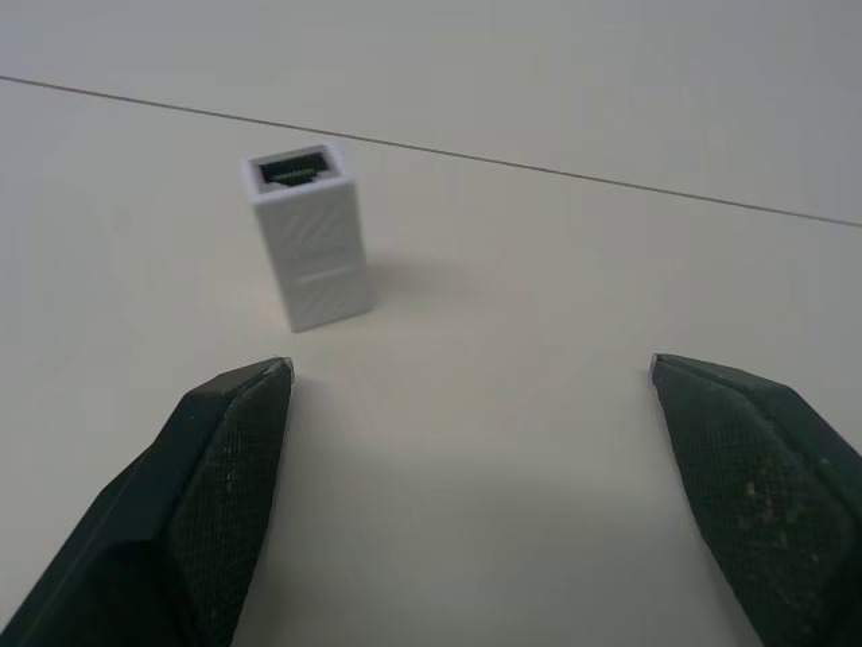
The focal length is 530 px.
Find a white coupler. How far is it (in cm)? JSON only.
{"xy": [309, 237], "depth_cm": 9.5}
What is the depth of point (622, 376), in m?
0.105
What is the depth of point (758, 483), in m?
0.068
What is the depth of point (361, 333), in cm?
11.2
